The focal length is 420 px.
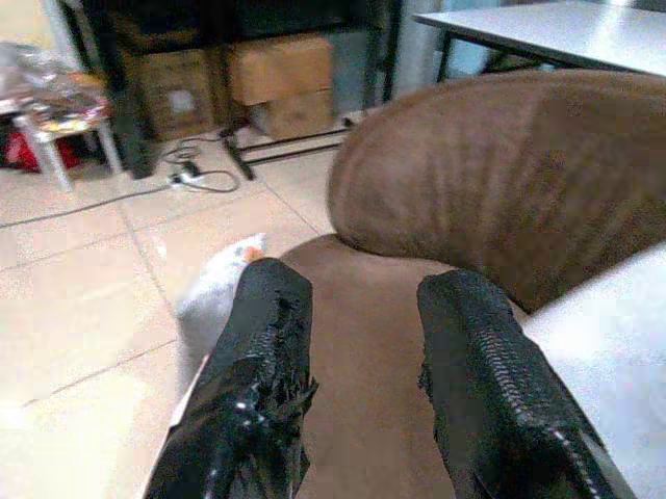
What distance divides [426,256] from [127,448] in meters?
0.734

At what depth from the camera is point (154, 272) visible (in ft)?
4.186

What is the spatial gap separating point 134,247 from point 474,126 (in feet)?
3.680

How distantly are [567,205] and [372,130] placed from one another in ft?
1.063

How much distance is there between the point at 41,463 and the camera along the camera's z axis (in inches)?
33.95

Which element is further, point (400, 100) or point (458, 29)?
point (458, 29)

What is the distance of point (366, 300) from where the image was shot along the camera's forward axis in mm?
672

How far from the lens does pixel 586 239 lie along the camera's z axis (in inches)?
23.70

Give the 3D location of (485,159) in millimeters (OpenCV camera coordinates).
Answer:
(246, -142, 685)

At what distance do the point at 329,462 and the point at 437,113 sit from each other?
1.775ft

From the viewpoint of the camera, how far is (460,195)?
710 millimetres

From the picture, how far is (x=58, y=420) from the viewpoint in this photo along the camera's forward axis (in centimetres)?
92.7

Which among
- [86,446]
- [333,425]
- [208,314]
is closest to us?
[333,425]

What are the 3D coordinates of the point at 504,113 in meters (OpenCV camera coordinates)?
(0.271, -0.213, 0.672)

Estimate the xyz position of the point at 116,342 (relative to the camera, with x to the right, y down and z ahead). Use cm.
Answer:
(-55.9, 24.5, 108.0)

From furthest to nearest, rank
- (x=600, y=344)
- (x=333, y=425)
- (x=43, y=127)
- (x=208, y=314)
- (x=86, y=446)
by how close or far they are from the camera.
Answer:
(x=43, y=127) > (x=86, y=446) > (x=208, y=314) > (x=333, y=425) > (x=600, y=344)

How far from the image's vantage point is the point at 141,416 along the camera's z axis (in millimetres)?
935

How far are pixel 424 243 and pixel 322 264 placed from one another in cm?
18.8

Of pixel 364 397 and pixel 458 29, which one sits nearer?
pixel 364 397

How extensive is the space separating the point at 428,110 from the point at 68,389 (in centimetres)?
99.6

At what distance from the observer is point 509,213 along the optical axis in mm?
684

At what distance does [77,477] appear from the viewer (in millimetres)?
843
